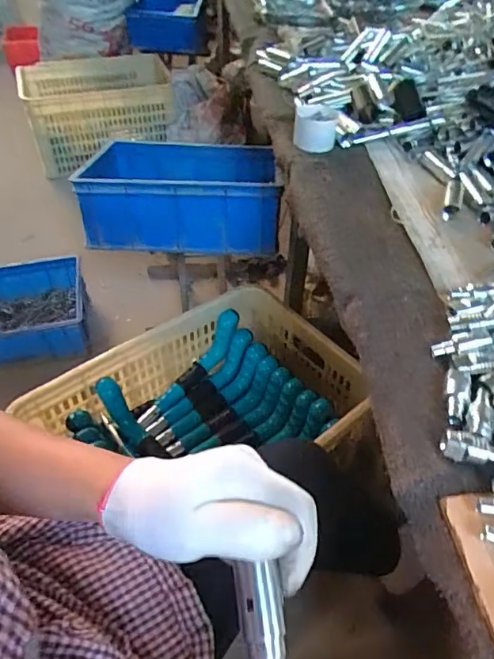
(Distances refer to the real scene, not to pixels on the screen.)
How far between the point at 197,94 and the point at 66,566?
1.646 m

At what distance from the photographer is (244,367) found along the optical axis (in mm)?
964

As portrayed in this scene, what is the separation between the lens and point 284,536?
250mm

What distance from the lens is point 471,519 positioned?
1.151ft

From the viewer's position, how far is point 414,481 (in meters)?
0.382

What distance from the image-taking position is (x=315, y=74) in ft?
2.884

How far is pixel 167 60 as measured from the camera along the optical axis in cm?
190.2

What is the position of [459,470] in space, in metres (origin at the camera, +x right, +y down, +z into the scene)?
(0.165, 0.110, 0.381)

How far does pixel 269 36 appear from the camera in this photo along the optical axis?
1114mm

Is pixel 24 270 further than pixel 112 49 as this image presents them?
No

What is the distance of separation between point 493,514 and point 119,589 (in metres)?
0.315

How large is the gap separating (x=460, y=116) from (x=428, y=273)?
1.130 ft

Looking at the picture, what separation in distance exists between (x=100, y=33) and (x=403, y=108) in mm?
1393

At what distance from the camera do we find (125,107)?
5.183 ft

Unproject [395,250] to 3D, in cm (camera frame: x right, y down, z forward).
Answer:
(18.0, -9.5, 59.4)

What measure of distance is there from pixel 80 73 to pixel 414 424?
1.712m

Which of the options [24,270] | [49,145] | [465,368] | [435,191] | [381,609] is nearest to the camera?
[465,368]

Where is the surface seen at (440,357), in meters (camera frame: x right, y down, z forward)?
(0.183, 0.027, 0.465)

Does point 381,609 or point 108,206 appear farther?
point 108,206

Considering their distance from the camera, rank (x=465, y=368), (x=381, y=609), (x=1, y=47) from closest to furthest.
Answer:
(x=465, y=368) < (x=381, y=609) < (x=1, y=47)

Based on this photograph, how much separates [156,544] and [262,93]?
0.891 metres

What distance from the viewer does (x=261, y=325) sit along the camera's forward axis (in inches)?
39.74
